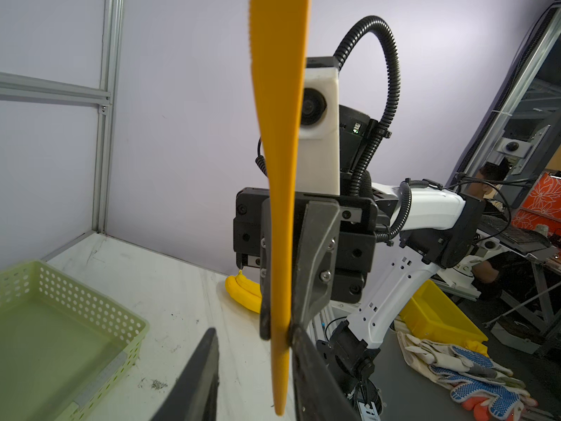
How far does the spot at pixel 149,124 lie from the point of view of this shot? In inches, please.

25.6 inches

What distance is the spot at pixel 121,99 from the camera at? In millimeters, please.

626 millimeters

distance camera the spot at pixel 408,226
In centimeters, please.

33.2 centimeters

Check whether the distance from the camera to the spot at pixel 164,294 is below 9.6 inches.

No

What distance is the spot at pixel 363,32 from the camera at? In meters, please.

0.153 meters

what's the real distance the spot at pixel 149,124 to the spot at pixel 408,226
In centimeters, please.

68.3 centimeters

